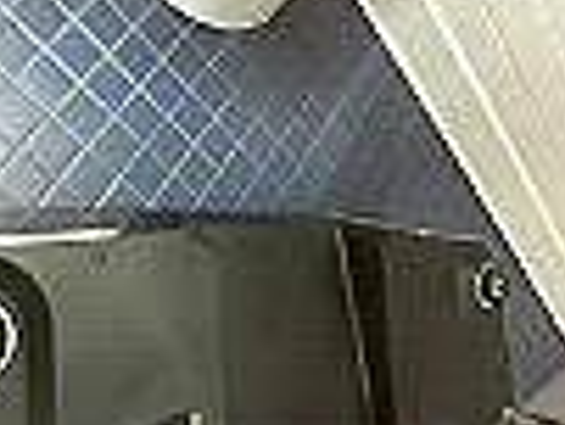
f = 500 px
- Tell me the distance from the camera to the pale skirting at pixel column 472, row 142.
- 945 millimeters
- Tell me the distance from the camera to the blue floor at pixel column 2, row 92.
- 534 millimeters
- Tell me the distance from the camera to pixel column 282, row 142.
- 772 millimeters
